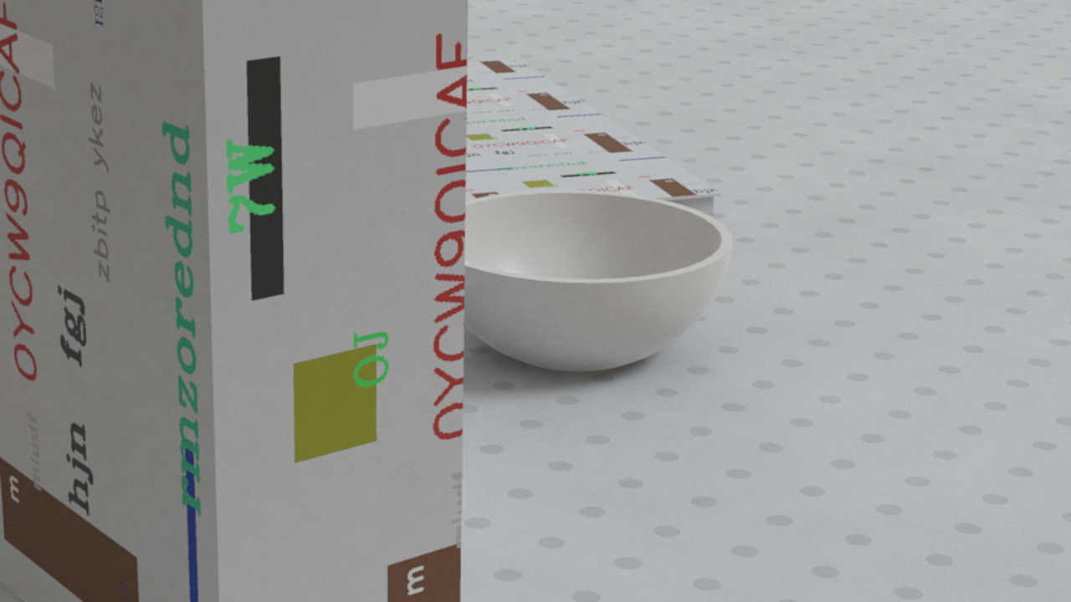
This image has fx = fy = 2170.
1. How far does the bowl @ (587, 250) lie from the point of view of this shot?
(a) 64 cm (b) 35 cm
(a)
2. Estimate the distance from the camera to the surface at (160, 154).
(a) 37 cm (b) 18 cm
(a)
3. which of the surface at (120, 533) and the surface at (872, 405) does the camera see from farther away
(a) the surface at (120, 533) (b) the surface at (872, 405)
(b)
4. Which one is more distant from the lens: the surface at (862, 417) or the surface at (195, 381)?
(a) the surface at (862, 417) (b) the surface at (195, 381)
(a)
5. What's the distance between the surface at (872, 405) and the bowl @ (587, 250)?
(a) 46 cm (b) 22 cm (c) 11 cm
(c)
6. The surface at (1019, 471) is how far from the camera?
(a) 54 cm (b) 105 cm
(a)
